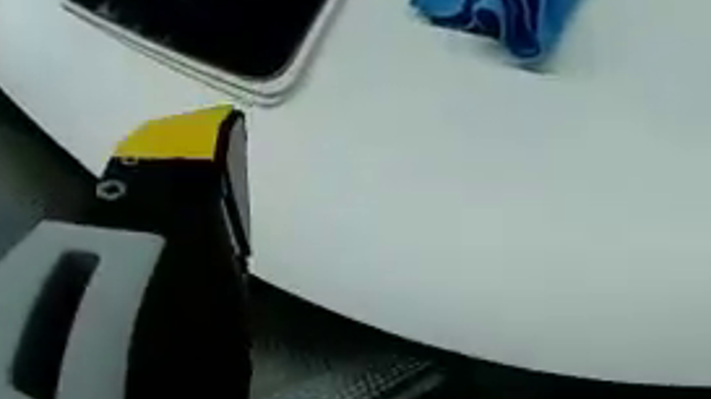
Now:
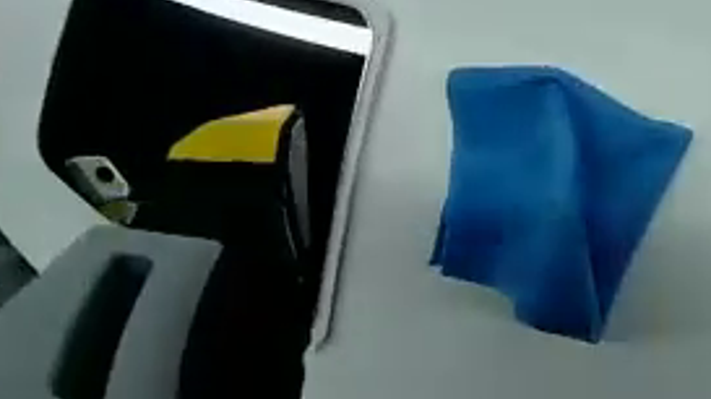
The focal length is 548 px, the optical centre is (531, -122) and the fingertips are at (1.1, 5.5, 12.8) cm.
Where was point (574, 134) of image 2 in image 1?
out of view
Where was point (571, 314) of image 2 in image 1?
[525, 26]
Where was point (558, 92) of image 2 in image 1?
out of view
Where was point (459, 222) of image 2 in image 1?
out of view
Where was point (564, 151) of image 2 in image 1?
out of view
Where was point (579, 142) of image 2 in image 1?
out of view
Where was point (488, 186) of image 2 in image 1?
out of view
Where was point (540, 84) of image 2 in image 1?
out of view
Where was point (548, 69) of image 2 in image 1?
out of view
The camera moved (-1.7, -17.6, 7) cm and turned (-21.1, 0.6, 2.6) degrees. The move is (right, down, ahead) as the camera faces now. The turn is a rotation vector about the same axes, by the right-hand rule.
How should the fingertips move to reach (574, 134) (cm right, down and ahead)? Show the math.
Same point in image 1: out of view, so can't triangulate
Depth by eye ≈ 17.7 cm
Right of the camera ≈ 1.5 cm
Down from the camera ≈ 8.9 cm
From the fingertips = (right, down, depth) - fingertips = (1.5, 8.9, 17.7) - (1.1, 5.5, 12.8) = (0.4, 3.4, 4.9) cm
Would closing now pinch that exact spot? no
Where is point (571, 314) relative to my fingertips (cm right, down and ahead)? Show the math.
Same point in image 1: (525, 26)
Lens distortion: too large to triangulate
Depth by eye ≈ 14.2 cm
Right of the camera ≈ 1.3 cm
Down from the camera ≈ 14.7 cm
From the fingertips = (right, down, depth) - fingertips = (1.3, 14.7, 14.2) - (1.1, 5.5, 12.8) = (0.2, 9.2, 1.4) cm
Would closing now pinch that exact spot? no
